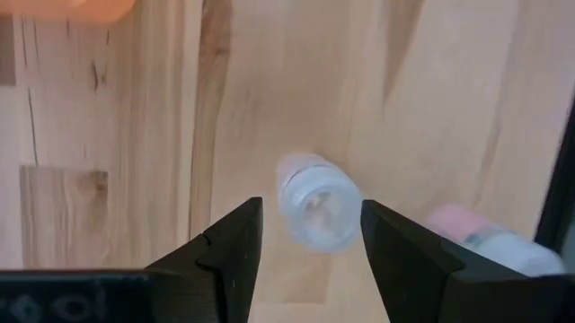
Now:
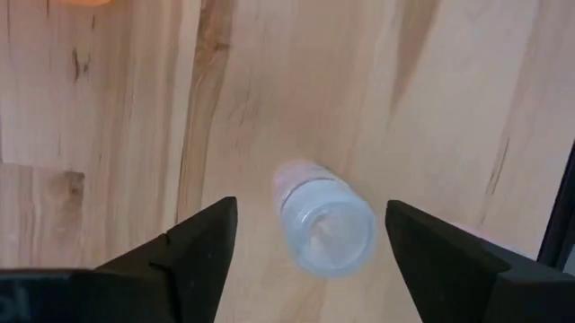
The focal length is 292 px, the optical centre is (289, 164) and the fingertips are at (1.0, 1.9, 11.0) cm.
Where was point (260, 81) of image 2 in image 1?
[258, 80]
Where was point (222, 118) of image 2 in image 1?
[226, 118]
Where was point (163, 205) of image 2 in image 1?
[177, 197]
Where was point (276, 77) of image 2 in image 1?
[273, 76]
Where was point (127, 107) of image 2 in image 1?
[140, 112]
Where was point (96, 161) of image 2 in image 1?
[117, 160]
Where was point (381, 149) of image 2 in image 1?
[375, 138]
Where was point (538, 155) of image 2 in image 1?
[531, 134]
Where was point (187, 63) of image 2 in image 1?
[191, 69]
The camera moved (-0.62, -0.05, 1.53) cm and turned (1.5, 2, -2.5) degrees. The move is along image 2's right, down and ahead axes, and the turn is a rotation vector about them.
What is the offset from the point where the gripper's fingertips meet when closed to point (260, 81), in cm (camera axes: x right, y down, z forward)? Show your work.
Match in image 1: (258, 80)
Lens distortion: small
With the camera's turn undone = (258, 80) rotated by (-1.5, -2, 2.5) degrees = (251, 86)
Shift in x = 251 - 260 = -9 px, too small to triangulate
Depth ~ 16.1 cm
Right of the camera = (x - centre x) * depth / focal length = (260 - 289) * 16.1 / 292 = -1.6 cm
Down from the camera = (y - centre y) * depth / focal length = (81 - 164) * 16.1 / 292 = -4.6 cm
From the fingertips = (right, down, depth) - fingertips = (-1.6, -4.6, 16.1) - (1.0, 1.9, 11.0) = (-2.6, -6.5, 5.1) cm
If I closed now, would that point be between the fingertips? no
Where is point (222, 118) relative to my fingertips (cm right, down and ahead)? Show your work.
Match in image 1: (226, 118)
Lens distortion: small
With the camera's turn undone = (226, 118) rotated by (-1.5, -2, 2.5) degrees = (217, 123)
Shift in x = 217 - 222 = -5 px, too small to triangulate
Depth ~ 15.9 cm
Right of the camera = (x - centre x) * depth / focal length = (222 - 289) * 15.9 / 292 = -3.6 cm
Down from the camera = (y - centre y) * depth / focal length = (118 - 164) * 15.9 / 292 = -2.5 cm
From the fingertips = (right, down, depth) - fingertips = (-3.6, -2.5, 15.9) - (1.0, 1.9, 11.0) = (-4.6, -4.4, 4.9) cm
If I closed now, would that point be between the fingertips? no
